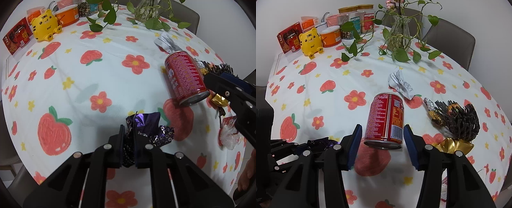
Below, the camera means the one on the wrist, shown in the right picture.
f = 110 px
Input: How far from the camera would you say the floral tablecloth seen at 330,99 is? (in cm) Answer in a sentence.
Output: It's 24.8 cm away.
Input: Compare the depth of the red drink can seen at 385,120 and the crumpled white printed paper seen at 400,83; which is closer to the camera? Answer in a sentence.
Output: The red drink can is closer to the camera.
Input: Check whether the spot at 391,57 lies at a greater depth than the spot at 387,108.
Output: yes
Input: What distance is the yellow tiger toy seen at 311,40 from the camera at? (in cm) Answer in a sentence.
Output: Its depth is about 31.7 cm.
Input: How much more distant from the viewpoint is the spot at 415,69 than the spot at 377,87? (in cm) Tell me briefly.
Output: Roughly 5.1 cm farther from the camera.
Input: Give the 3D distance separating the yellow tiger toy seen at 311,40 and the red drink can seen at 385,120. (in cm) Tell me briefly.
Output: About 46.1 cm, straight-line.
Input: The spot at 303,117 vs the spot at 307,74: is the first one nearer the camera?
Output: yes
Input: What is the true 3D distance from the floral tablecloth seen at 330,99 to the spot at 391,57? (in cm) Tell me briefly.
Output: About 25.2 cm apart.
